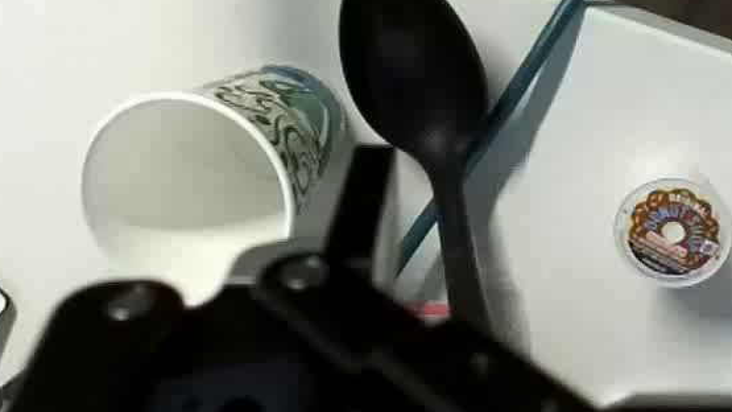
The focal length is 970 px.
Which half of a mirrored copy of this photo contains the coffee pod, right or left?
Left
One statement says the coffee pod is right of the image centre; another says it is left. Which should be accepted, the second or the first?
The first
